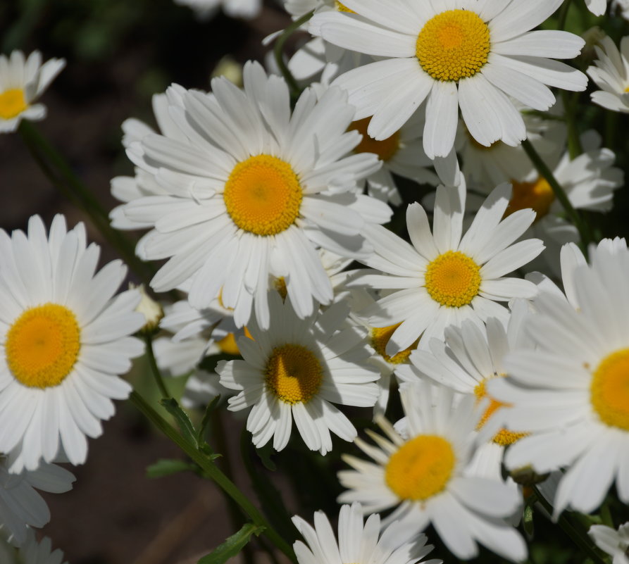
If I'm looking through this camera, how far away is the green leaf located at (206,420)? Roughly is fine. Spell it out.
Twelve inches
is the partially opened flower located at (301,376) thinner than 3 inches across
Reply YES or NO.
YES
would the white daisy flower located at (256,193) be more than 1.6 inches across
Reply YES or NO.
YES
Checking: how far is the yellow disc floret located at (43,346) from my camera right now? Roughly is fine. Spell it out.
Eleven inches
